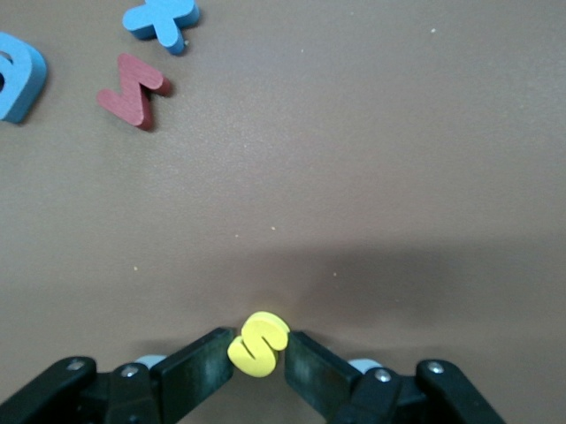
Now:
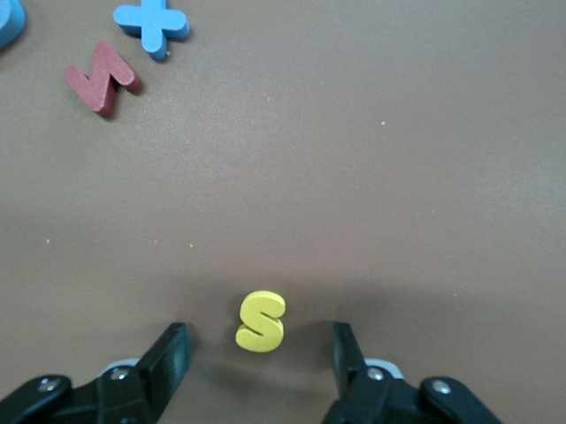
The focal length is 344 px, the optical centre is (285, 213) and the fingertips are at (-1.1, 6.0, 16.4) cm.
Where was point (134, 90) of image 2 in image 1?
[167, 92]
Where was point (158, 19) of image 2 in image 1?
[167, 10]
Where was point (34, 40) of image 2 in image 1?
[59, 80]
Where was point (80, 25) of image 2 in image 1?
[96, 48]
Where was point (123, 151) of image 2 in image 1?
[176, 157]
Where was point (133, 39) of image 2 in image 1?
[149, 42]
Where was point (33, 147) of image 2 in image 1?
[92, 182]
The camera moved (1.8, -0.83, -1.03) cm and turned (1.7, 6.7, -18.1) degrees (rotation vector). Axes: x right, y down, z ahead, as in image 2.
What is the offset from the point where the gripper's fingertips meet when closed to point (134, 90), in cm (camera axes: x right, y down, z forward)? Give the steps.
In image 1: (167, 92)
Lens distortion: small
With the camera's turn undone = (167, 92) rotated by (-1.7, -6.7, 18.1) degrees = (167, 61)
Shift in x = 167 - 134 = 33 px
Pixels from centre = 167 - 285 = -118 px
Depth = (focal length × move right - pixels from centre × move ahead) / shift = (344 × 1.8 - (-118) × (-1.03)) / 33 = (619.2 - 121.54) / 33 = 497.66 / 33 = 15.1 cm
Right of the camera = (x - centre x) × depth / focal length = (134 - 285) × 15.1 / 344 = -6.6 cm
Down from the camera = (y - centre y) × depth / focal length = (90 - 213) × 15.1 / 344 = -5.4 cm
From the fingertips = (right, down, depth) - fingertips = (-6.6, -5.4, 15.1) - (-1.1, 6.0, 16.4) = (-5.5, -11.4, -1.3) cm
Between the fingers? no
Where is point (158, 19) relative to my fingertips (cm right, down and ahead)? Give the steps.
In image 1: (167, 10)
Lens distortion: small
With the camera's turn undone = (167, 10) rotated by (-1.7, -6.7, 18.1) degrees = (194, -17)
Shift in x = 194 - 158 = 36 px
Pixels from centre = 194 - 285 = -91 px
Depth = (focal length × move right - pixels from centre × move ahead) / shift = (344 × 1.8 - (-91) × (-1.03)) / 36 = (619.2 - 93.73) / 36 = 525.47 / 36 = 14.6 cm
Right of the camera = (x - centre x) × depth / focal length = (158 - 285) × 14.6 / 344 = -5.4 cm
Down from the camera = (y - centre y) × depth / focal length = (19 - 213) × 14.6 / 344 = -8.2 cm
From the fingertips = (right, down, depth) - fingertips = (-5.4, -8.2, 14.6) - (-1.1, 6.0, 16.4) = (-4.3, -14.2, -1.8) cm
Between the fingers? no
